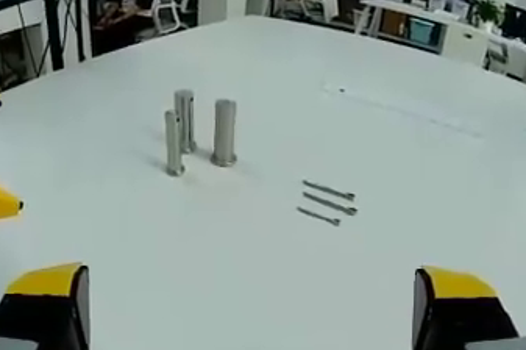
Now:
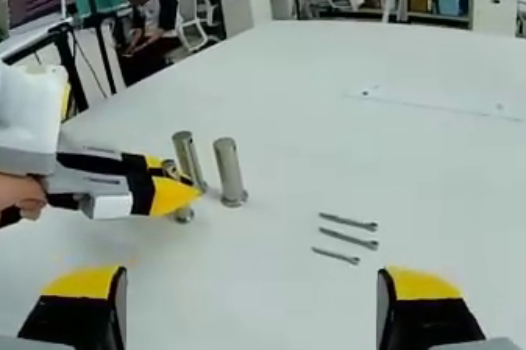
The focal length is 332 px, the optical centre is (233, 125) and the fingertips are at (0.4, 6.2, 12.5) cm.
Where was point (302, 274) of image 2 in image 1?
[286, 228]
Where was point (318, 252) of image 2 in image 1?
[303, 212]
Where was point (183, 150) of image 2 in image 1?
[182, 107]
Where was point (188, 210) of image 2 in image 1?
[179, 164]
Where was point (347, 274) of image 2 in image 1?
[328, 232]
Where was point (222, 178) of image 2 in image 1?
[216, 138]
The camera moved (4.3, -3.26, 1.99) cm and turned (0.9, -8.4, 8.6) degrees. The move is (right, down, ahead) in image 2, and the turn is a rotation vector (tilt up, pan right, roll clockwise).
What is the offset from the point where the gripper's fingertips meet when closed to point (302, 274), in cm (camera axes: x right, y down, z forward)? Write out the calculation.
Same point in image 1: (286, 228)
Lens distortion: noticeable, but triangulation still works here
Corrected for the turn = (286, 228) rotated by (-0.9, 8.4, -8.6) degrees = (354, 225)
Shift in x = 354 - 302 = 52 px
Pixels from centre = 354 - 233 = 121 px
Depth = (focal length * move right - pixels from centre * move ahead) / shift = (332 * 4.3 - 121 * 1.99) / 52 = (1427.6 - 240.79) / 52 = 1186.81 / 52 = 22.8 cm
Right of the camera: about 5.2 cm
Down from the camera: about 11.2 cm
Offset = (right, down, depth) - fingertips = (5.2, 11.2, 22.8) - (0.4, 6.2, 12.5) = (4.8, 5.0, 10.3) cm
Between the fingers? no
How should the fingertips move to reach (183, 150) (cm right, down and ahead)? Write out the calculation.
Same point in image 1: (182, 107)
Lens distortion: small
Corrected for the turn = (182, 107) rotated by (-0.9, 8.4, -8.6) degrees = (229, 117)
Shift in x = 229 - 183 = 46 px
Pixels from centre = 229 - 233 = -4 px
Depth = (focal length * move right - pixels from centre * move ahead) / shift = (332 * 4.3 - (-4) * 1.99) / 46 = (1427.6 - (-7.96)) / 46 = 1435.56 / 46 = 31.2 cm
Right of the camera = (x - centre x) * depth / focal length = (183 - 233) * 31.2 / 332 = -4.7 cm
Down from the camera = (y - centre y) * depth / focal length = (150 - 125) * 31.2 / 332 = 2.3 cm
Offset = (right, down, depth) - fingertips = (-4.7, 2.3, 31.2) - (0.4, 6.2, 12.5) = (-5.1, -3.9, 18.7) cm
Between the fingers? no
